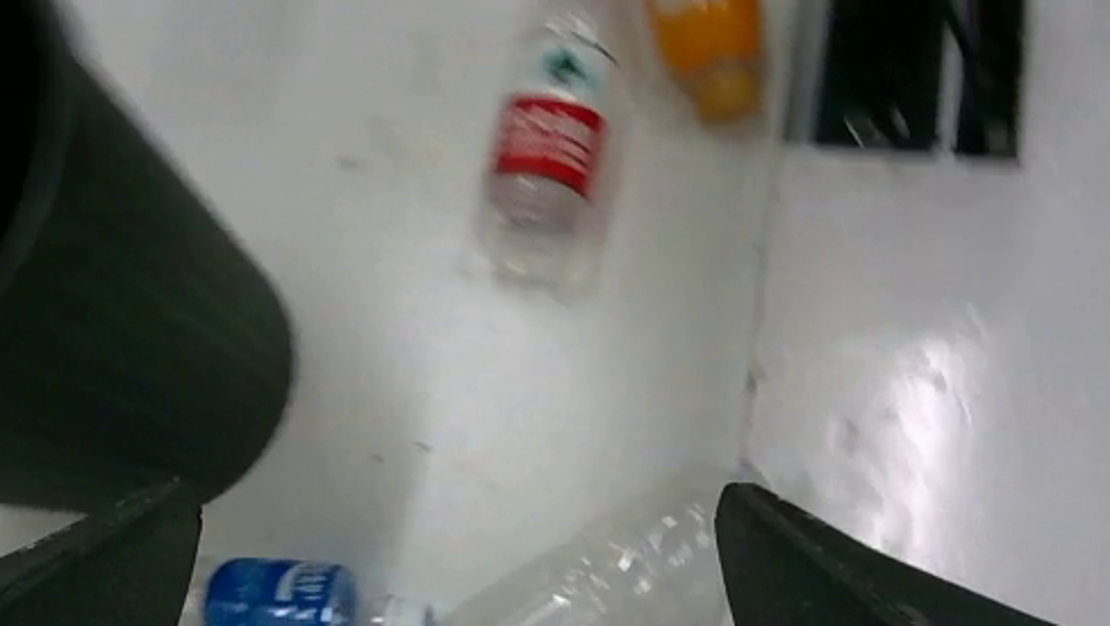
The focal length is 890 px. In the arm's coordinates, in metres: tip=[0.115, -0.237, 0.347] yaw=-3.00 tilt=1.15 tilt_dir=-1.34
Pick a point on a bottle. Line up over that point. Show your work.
Bottle: pixel (556, 121)
Spot straight below the gripper: (617, 594)
Error right in the image ≈ -0.022 m
Error up in the image ≈ 0.253 m
Image right, in the arm's axes = (cos(yaw), sin(yaw)) = (cos(-3.00), sin(-3.00)) = (-0.990, -0.141)
Image up, in the arm's axes = (-sin(yaw), cos(yaw)) = (0.141, -0.990)
Move = error right * image right + error up * image up = -0.022 * (-0.990, -0.141) + 0.253 * (0.141, -0.990) = (0.057, -0.247) m
Target = tip + move = (0.115, -0.237) + (0.057, -0.247) = (0.172, -0.484) m
Distance to move = sqrt(0.057^2 + (-0.247)^2) = 0.253 m
Already lined up (within 0.02 m)? 0.253 >= 0.02, so no
